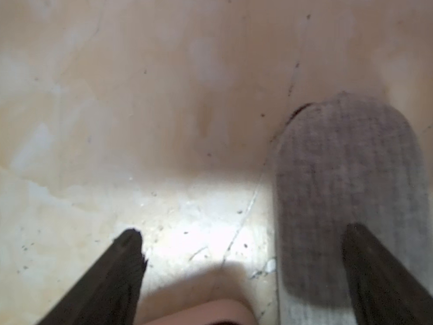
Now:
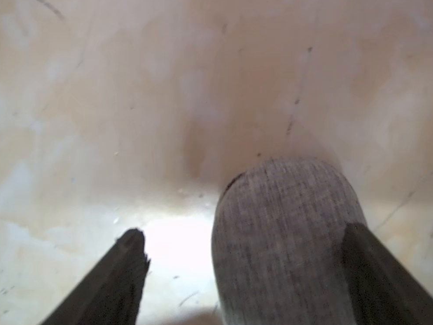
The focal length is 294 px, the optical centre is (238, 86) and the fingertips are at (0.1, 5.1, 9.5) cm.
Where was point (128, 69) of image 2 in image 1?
[141, 36]
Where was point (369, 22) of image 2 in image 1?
out of view
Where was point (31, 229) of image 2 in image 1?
[50, 188]
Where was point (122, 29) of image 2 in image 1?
out of view
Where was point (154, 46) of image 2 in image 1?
[166, 15]
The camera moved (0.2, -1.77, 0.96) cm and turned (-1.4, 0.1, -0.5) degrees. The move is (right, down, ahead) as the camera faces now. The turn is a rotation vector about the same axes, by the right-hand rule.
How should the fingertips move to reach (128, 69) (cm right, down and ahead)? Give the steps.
In image 1: (141, 36)
Lens distortion: small
Corrected for the turn = (141, 36) rotated by (1.4, -0.1, 0.5) degrees = (140, 28)
Shift in y = 28 − 69 = -41 px
Pixels from centre = 28 − 86 = -58 px
Depth = (focal length × move down − pixels from centre × move ahead) / shift = (294 × (-1.77) − (-58) × 0.96) / (-41) = (-520.38 − (-55.68)) / (-41) = -464.7 / (-41) = 11.3 cm
Right of the camera = (x − centre x) × depth / focal length = (128 − 238) × 11.3 / 294 = -4.2 cm
Down from the camera = (y − centre y) × depth / focal length = (69 − 86) × 11.3 / 294 = -0.7 cm
From the fingertips = (right, down, depth) − fingertips = (-4.2, -0.7, 11.3) − (0.1, 5.1, 9.5) = (-4.3, -5.8, 1.8) cm
Between the fingers? no
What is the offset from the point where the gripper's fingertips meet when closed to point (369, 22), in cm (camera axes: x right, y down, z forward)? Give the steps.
In image 1: out of view, so can't triangulate
Depth by eye ≈ 12.0 cm
Right of the camera ≈ 5.3 cm
Down from the camera ≈ -2.4 cm
From the fingertips = (right, down, depth) − fingertips = (5.3, -2.4, 12.0) − (0.1, 5.1, 9.5) = (5.2, -7.5, 2.5) cm
Between the fingers? no
